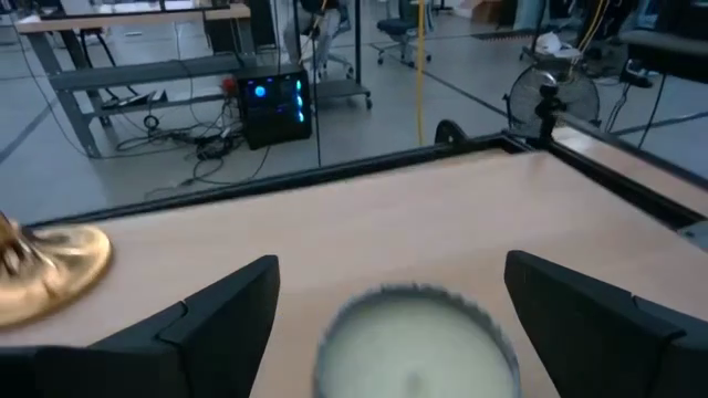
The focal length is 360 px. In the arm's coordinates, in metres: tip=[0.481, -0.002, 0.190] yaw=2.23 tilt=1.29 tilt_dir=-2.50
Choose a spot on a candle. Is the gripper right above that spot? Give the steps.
Candle: pixel (382, 363)
Spot straight below the gripper: (384, 309)
Offset right in the picture ≈ -0.001 m
Offset up in the picture ≈ -0.018 m
Picture right, in the arm's axes = (cos(yaw), sin(yaw)) = (cos(2.23), sin(2.23)) = (-0.612, 0.790)
Picture up, in the arm's axes = (-sin(yaw), cos(yaw)) = (-0.790, -0.612)
Move = offset right · picture right + offset up · picture up = -0.001 · (-0.612, 0.790) + (-0.018) · (-0.790, -0.612) = (0.015, 0.010) m
Goal = tip + move = (0.481, -0.002) + (0.015, 0.010) = (0.496, 0.008) m
Distance to move = √(0.015² + 0.010²) = 0.018 m
Lined up (within 0.02 m)? 0.018 < 0.02, so yes
